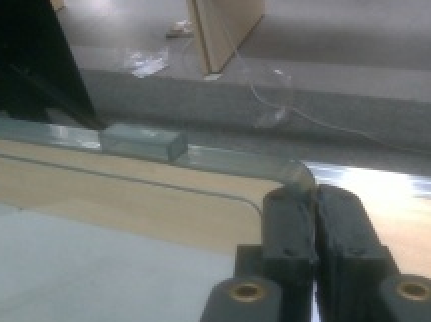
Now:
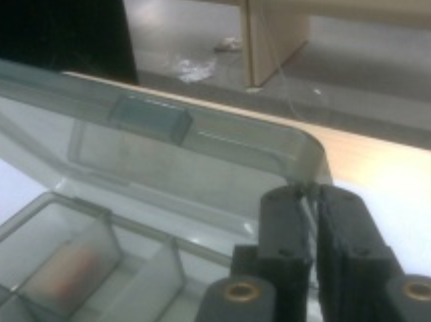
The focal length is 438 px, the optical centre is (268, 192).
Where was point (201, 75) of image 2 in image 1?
[155, 67]
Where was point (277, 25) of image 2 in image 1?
[228, 4]
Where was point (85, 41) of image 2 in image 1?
[17, 52]
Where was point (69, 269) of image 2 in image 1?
out of view
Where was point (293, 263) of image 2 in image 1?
on the gripper
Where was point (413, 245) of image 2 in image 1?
out of view
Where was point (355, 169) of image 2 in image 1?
hidden
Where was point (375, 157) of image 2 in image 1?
hidden
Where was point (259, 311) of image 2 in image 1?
on the gripper
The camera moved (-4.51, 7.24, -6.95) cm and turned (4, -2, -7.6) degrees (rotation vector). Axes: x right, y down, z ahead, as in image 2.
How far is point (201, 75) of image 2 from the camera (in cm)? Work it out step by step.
Same point in image 1: (155, 67)
Lens distortion: small
Corrected for the turn = (155, 67) rotated by (-4, 2, 7.6) degrees = (188, 88)
Shift in x = 188 - 201 = -13 px
Pixels from centre = 188 - 268 = -80 px
Depth = (focal length * move right - pixels from centre * move ahead) / shift = (438 * (-4.51) - (-80) * (-6.95)) / (-13) = (-1975.38 - 556) / (-13) = -2531.38 / (-13) = 194.7 cm
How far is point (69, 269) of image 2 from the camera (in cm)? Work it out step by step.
Same point in image 1: out of view, so can't triangulate
Estimated depth: about 23.7 cm
